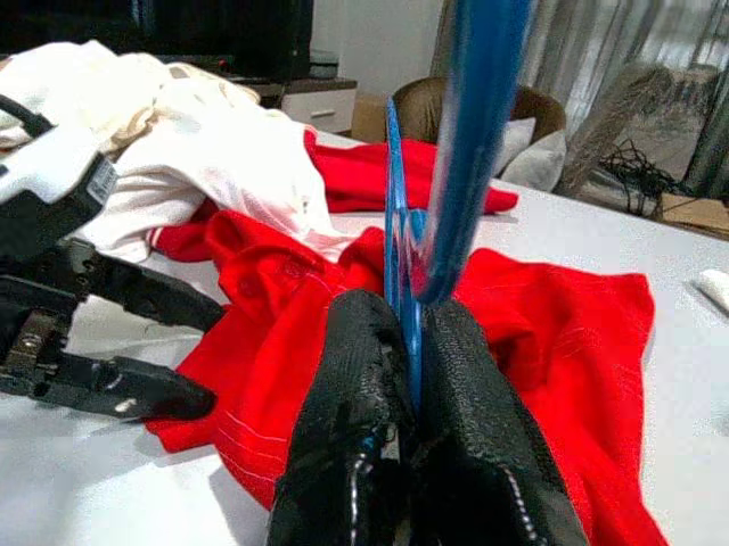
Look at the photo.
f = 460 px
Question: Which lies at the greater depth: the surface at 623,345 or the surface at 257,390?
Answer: the surface at 623,345

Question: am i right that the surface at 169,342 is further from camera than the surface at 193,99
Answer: no

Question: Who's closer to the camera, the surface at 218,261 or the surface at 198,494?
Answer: the surface at 198,494

